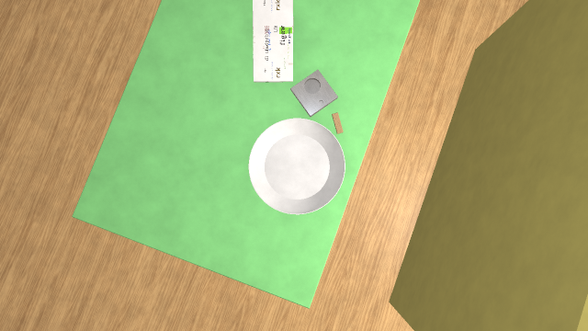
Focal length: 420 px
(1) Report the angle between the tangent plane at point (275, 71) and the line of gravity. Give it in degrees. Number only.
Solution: 79
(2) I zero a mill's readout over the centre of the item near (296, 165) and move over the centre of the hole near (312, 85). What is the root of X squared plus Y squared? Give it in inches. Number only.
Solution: 8.0
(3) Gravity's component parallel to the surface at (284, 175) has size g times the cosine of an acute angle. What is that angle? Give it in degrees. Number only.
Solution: 90
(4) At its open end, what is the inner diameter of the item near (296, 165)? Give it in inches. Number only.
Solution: 9.0
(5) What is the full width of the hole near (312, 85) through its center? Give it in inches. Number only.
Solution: 1.6
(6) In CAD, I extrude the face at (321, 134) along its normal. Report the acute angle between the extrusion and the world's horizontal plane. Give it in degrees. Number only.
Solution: 55
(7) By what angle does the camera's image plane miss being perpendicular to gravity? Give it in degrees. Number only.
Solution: 6
